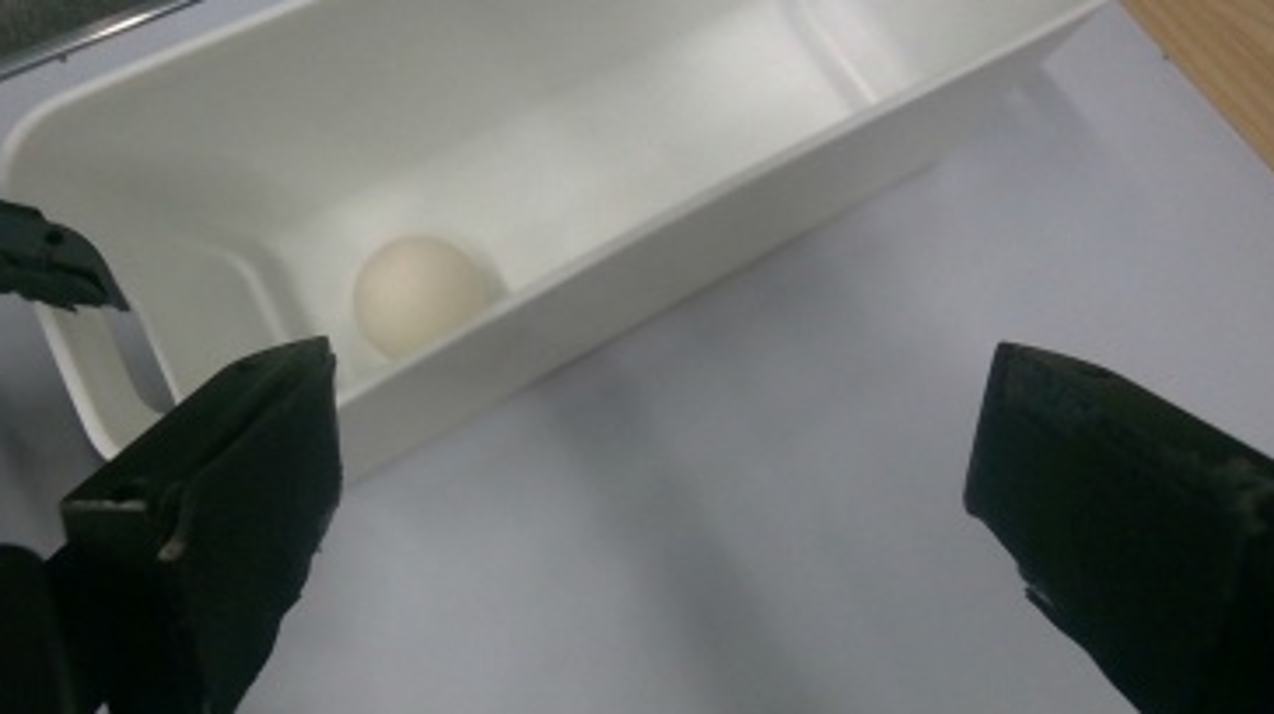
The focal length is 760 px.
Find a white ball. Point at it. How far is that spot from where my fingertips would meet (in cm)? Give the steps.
Where the fingertips would meet: at (636, 383), depth ~ 11.2 cm
White ball: at (425, 288), depth ~ 22.2 cm
Forward = object depth - fingertip depth = 22.2 - 11.2 = 11.0 cm
Right of the fingertips ~ -5.3 cm
Down from the fingertips ~ -2.1 cm
Distance = sqrt(forward**2 + right**2 + down**2) = sqrt(11.0**2 + (-5.3)**2 + (-2.1)**2) = 12.4 cm
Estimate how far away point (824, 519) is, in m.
0.24
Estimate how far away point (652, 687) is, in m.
0.23
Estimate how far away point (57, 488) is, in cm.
24.2
